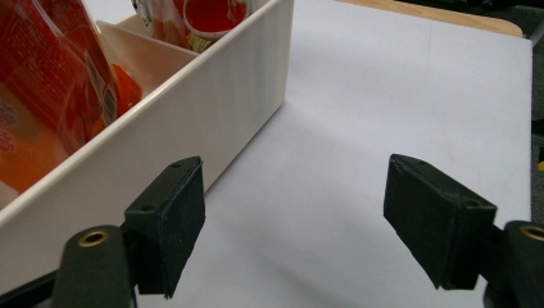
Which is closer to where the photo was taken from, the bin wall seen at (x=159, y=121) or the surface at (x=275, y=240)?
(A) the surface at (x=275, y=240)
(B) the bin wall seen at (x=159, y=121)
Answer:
B
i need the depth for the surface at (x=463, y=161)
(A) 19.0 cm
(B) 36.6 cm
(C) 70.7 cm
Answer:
A
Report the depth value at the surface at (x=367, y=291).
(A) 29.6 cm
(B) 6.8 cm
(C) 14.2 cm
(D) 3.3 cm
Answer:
C
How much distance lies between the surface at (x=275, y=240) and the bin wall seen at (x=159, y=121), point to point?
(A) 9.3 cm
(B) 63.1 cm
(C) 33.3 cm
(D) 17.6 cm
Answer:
A
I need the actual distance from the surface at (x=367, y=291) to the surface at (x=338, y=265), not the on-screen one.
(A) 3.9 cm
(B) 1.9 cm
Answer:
B
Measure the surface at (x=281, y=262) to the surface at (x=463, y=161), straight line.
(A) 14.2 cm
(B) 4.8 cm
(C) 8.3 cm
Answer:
A
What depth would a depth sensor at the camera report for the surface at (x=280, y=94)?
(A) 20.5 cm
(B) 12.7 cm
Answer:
A
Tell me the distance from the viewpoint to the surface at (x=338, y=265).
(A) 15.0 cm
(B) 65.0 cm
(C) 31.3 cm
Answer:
A
